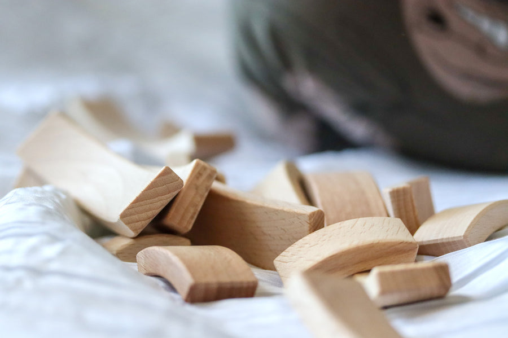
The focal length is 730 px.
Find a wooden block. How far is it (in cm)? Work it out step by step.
Position in the image: (98, 176)
Endpoints: (29, 136), (159, 211)
Apparent size = √((159 − 29)² + (211 − 136)²) = 150 px
Real size ≈ 7.5 cm
Distance = focal length × real size / apparent size = 730 × 7.5 / 150 = 36.5 cm
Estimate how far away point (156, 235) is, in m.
0.322
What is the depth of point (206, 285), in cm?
26.9
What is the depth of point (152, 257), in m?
0.289
